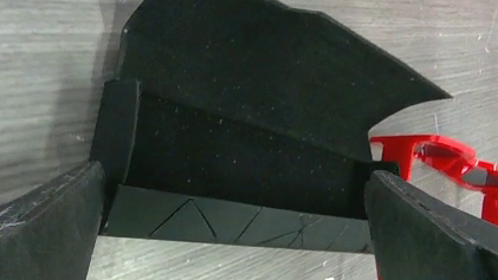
The horizontal direction the sunglasses at (448, 162) must move in the image to reach the case at (253, 112) is left.
The way the case at (253, 112) must go, vertically in the frame, to land at the sunglasses at (448, 162) is down.
